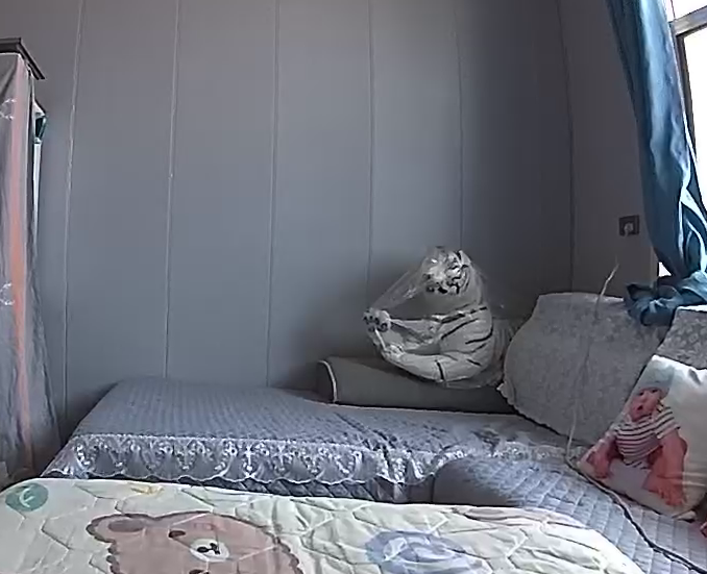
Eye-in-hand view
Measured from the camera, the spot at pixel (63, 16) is two hundred thirty-five centimetres away.
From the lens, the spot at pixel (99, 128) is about two hundred thirty-eight centimetres away.
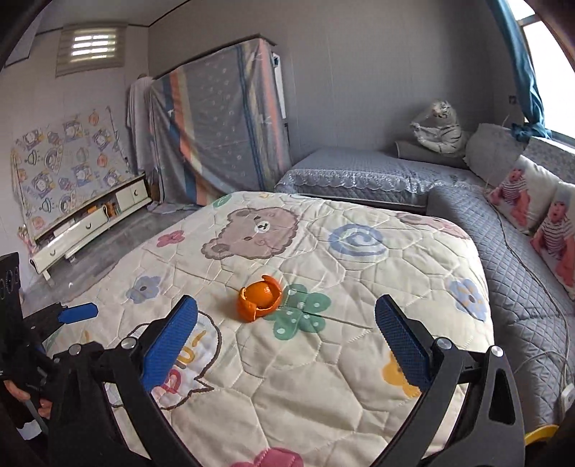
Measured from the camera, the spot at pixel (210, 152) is two hundred five centimetres away.
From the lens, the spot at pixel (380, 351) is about twenty centimetres away.
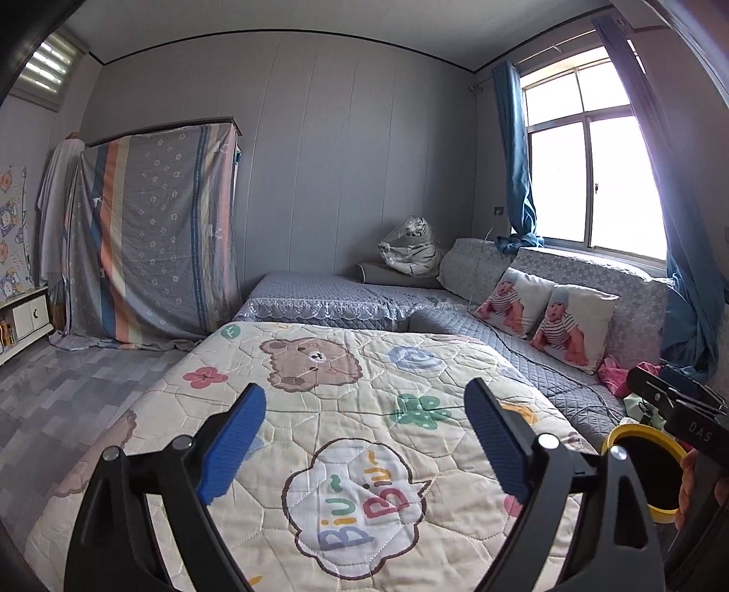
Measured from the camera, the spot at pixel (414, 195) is two hundred forty-nine centimetres away.
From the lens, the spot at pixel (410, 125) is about two hundred twenty-eight centimetres away.
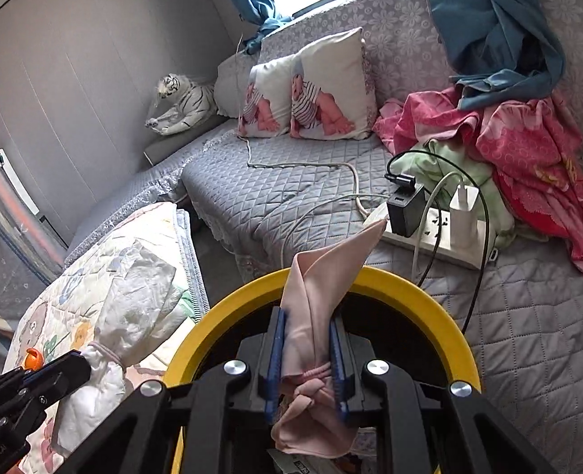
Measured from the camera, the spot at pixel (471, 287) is twenty-eight centimetres away.
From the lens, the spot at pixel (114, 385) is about twelve centimetres away.
